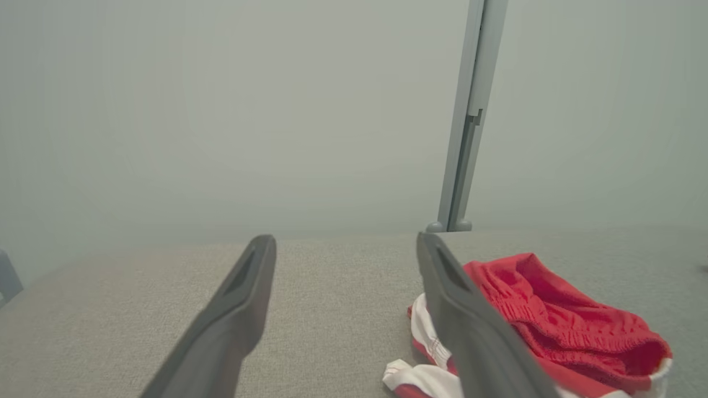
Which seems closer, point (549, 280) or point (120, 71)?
point (549, 280)

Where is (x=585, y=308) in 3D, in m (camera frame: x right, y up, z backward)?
(0.191, -0.091, -0.282)

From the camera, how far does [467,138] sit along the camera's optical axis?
0.78 metres

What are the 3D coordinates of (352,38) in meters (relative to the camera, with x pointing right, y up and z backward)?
(-0.002, 0.290, -0.655)

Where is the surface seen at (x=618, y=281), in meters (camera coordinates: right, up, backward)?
(0.316, -0.099, -0.409)

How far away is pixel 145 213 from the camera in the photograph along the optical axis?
71.5 centimetres

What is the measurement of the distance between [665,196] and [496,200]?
1.530 ft

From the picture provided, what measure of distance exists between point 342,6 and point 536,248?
50.9 cm

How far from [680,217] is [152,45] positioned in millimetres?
1296

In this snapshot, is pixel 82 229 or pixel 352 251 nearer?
pixel 352 251

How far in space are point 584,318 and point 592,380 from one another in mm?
68

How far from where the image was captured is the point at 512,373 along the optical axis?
60mm

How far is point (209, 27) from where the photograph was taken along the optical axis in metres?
0.61

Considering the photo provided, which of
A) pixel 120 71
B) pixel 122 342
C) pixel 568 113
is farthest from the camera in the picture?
pixel 568 113

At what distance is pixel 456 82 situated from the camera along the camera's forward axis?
2.358 ft

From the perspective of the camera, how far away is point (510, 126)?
2.534 feet

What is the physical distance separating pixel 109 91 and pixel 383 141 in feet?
1.67

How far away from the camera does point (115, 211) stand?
0.70 m

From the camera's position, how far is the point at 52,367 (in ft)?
0.94

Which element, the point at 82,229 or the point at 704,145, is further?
the point at 704,145

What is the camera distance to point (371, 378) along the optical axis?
0.28 meters

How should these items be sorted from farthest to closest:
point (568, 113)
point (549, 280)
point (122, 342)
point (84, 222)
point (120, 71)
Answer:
point (568, 113)
point (84, 222)
point (120, 71)
point (122, 342)
point (549, 280)

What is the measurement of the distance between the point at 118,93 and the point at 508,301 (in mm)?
694
